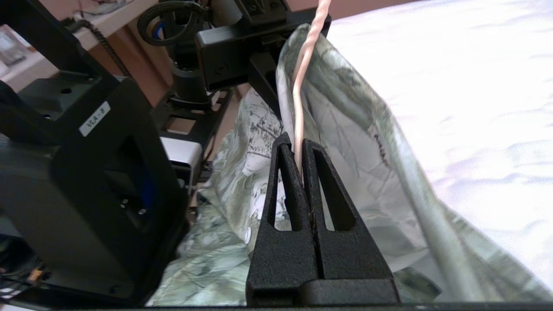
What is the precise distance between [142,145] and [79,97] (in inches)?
3.72

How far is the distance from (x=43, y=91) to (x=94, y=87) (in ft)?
0.120

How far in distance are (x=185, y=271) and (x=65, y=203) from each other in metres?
0.169

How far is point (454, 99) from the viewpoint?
41.7cm

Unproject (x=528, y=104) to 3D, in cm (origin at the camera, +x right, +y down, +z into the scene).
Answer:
(33.4, -6.8, 36.3)

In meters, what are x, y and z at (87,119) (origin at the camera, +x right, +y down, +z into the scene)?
(-0.163, -0.032, 0.239)

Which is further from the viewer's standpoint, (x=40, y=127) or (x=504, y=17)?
(x=504, y=17)

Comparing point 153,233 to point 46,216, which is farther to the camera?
point 153,233

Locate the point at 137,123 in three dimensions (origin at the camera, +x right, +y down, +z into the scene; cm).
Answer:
(-15.2, -3.5, 30.3)

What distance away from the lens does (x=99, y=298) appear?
0.353 metres

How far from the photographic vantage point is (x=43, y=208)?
248 mm

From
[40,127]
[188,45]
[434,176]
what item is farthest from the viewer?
[188,45]

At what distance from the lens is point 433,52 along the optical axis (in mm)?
524

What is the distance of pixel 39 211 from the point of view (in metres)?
0.251

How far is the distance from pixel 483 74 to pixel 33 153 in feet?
1.894

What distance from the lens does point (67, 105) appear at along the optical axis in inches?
8.95

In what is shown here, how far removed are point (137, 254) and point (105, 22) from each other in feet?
3.433

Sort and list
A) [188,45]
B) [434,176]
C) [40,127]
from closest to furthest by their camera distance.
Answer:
[40,127], [434,176], [188,45]

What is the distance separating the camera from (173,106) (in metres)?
0.594

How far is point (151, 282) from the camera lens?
0.380 metres

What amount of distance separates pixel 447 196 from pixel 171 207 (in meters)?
0.370

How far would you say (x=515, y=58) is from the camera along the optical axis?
43.6cm

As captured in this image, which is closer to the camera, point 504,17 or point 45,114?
point 45,114
